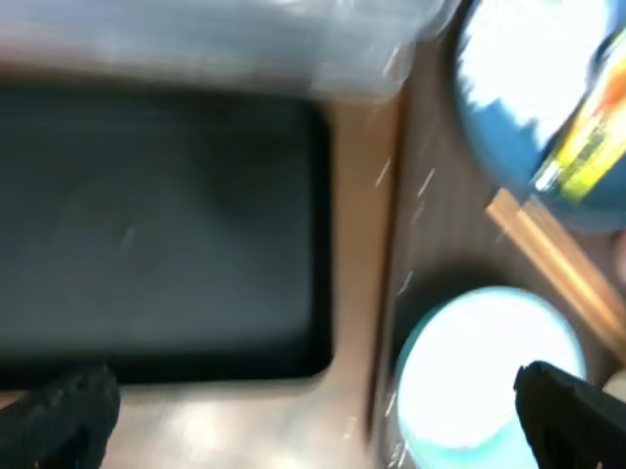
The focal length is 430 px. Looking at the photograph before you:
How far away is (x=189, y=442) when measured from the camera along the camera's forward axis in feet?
0.936

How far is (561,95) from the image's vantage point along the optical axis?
31.4cm

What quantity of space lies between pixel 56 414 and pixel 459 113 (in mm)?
315

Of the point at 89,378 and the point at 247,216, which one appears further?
the point at 247,216

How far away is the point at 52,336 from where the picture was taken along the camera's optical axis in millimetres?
272

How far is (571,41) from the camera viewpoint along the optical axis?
31.3cm

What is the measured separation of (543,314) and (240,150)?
22.9cm

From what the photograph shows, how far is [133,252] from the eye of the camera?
11.12 inches

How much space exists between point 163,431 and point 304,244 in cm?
15.8

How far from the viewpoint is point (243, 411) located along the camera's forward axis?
0.957 feet

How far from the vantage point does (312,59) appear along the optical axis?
0.279 meters

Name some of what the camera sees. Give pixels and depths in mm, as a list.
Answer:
- black tray (116, 223): 282 mm
- bowl (487, 365): 314 mm

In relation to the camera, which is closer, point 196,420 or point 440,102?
point 196,420

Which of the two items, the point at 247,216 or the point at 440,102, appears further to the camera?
the point at 440,102

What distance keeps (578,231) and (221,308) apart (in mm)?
282

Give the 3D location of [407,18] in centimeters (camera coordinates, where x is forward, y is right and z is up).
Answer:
(21.2, 4.7, 10.8)

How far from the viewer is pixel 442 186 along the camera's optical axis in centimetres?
31.7

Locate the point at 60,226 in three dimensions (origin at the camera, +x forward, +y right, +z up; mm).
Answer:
(276, -165, 6)
